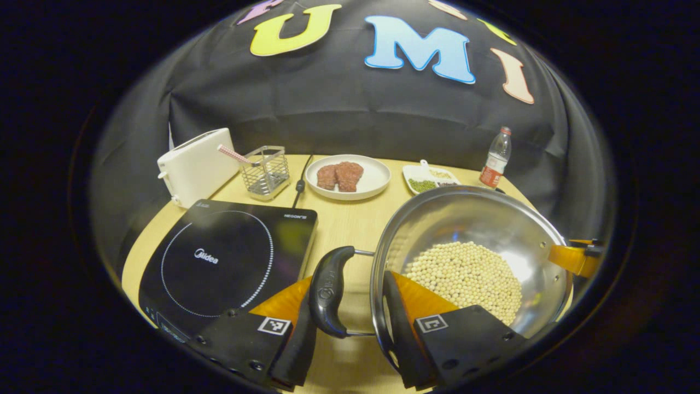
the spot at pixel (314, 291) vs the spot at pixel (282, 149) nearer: The spot at pixel (314, 291).
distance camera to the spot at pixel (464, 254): 211 millimeters.
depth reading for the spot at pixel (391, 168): 497 millimeters.
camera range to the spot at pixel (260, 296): 143 millimeters.
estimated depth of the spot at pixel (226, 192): 395 millimeters.
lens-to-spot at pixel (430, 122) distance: 446 millimeters.
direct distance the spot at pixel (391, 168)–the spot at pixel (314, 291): 455 millimeters.
